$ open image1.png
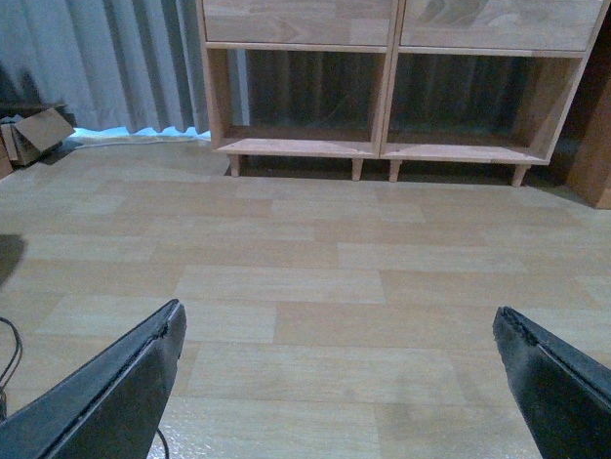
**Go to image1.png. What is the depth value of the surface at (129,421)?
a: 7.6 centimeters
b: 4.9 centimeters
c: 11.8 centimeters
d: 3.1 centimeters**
a

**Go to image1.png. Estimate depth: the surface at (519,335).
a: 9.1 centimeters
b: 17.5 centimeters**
a

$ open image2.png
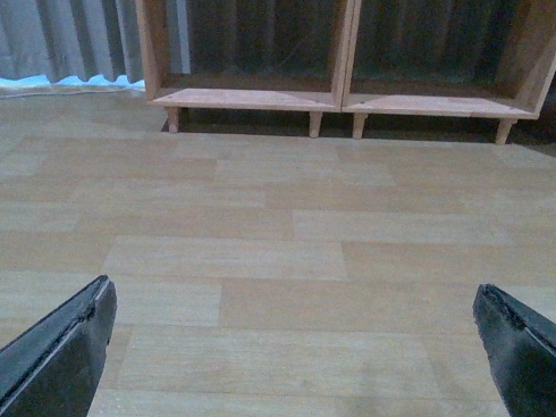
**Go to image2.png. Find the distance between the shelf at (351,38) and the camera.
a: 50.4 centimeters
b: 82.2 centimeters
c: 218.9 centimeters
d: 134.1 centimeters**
d

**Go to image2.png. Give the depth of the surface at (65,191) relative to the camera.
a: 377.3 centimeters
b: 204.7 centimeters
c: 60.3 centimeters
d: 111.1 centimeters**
d

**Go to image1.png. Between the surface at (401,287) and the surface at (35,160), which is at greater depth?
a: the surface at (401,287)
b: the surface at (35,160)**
b

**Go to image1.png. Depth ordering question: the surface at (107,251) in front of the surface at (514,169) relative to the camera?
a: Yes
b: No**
a

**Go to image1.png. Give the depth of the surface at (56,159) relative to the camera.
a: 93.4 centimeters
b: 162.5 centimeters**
b

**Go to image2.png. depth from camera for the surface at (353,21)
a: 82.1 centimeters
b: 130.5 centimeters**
b

